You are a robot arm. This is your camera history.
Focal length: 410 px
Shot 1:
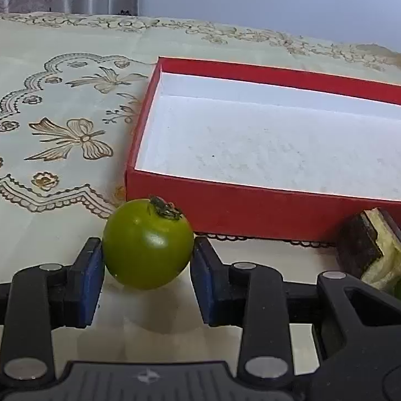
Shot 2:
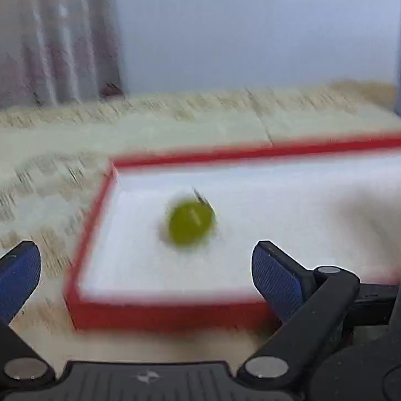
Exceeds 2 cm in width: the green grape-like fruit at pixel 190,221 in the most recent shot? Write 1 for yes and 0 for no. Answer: 1
